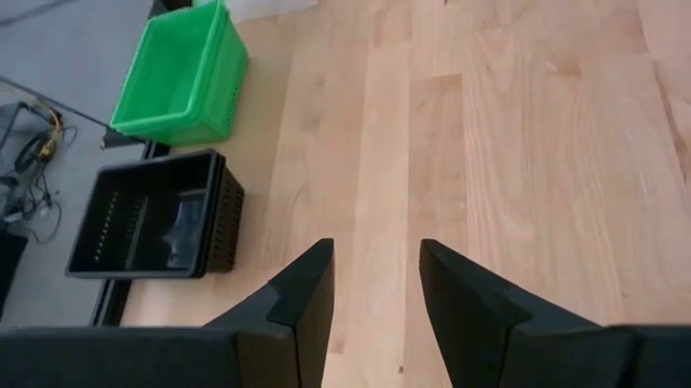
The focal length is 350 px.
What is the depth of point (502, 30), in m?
0.321
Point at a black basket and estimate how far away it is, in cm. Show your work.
Pixel: (159, 230)
Edges: (84, 216), (240, 213)
Size in the image = sqrt((240 - 84)^2 + (216 - 213)^2) = 156 px
Physical size ≈ 15.9 cm
Depth = focal length * physical size / size in the image = 350 * 15.9 / 156 = 35.7 cm
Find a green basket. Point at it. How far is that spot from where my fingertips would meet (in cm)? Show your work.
Where the fingertips would meet: at (381, 258), depth ≈ 11.0 cm
Green basket: at (184, 82), depth ≈ 44.4 cm
Ahead = object depth - fingertip depth = 44.4 - 11.0 = 33.4 cm
Right of the fingertips ≈ -22.0 cm
Down from the fingertips ≈ -16.6 cm
Distance = sqrt(ahead^2 + right^2 + down^2) = sqrt(33.4^2 + (-22.0)^2 + (-16.6)^2) = 43.3 cm
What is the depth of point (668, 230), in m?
0.223
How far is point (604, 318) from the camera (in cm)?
21.9
